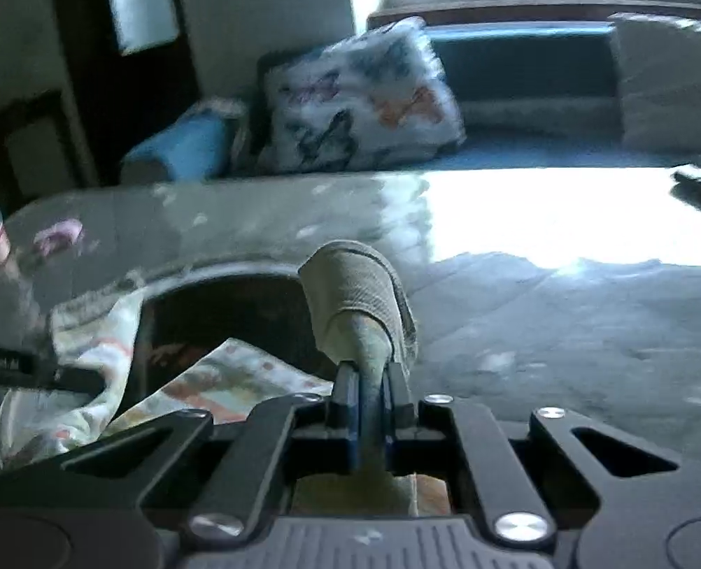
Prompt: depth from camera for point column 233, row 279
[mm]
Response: 469 millimeters

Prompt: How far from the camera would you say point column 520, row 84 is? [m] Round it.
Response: 1.68 meters

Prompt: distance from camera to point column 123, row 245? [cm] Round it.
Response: 58 centimeters

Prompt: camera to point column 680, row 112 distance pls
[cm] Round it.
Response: 141 centimeters

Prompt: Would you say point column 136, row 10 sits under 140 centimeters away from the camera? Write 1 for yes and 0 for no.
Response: 0

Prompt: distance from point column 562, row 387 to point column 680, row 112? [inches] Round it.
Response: 64 inches

